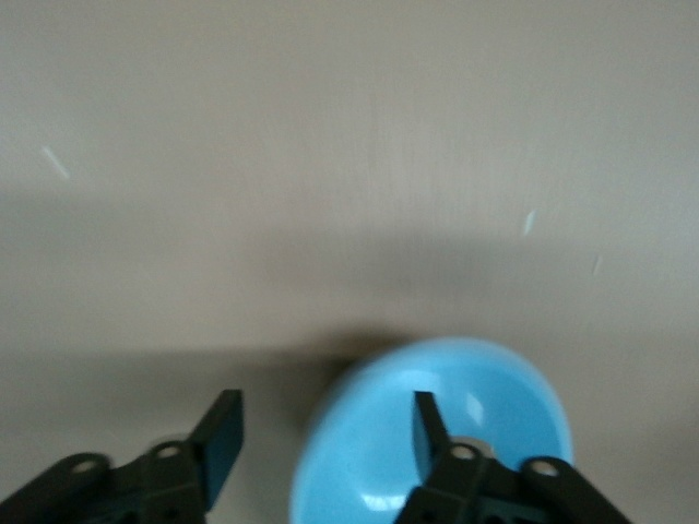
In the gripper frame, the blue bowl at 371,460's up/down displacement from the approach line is 4cm down.
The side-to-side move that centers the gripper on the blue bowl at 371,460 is 2cm right.
